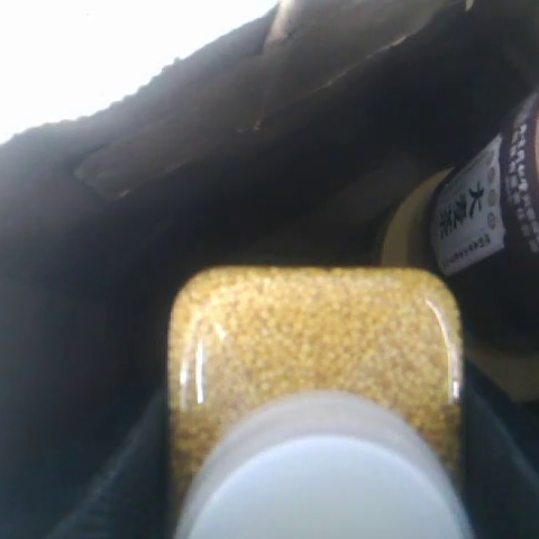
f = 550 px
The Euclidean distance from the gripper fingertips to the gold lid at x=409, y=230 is 3.8 inches.
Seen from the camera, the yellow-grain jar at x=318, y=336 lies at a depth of 3.7 inches.
